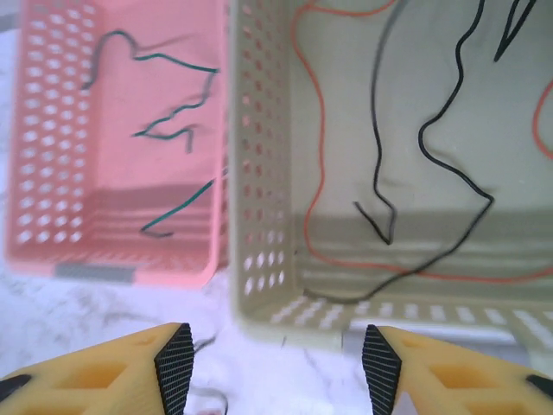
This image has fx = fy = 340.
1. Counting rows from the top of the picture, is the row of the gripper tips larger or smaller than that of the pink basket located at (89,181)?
The row number is larger for the gripper tips.
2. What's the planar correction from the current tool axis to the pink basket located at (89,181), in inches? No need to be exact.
To center the pink basket located at (89,181) on the tool axis, the gripper moves 8 in to the left and 2 in down.
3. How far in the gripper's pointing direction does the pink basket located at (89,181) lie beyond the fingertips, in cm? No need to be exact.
The approach-axis offset between the TCP and the pink basket located at (89,181) is 26 cm.
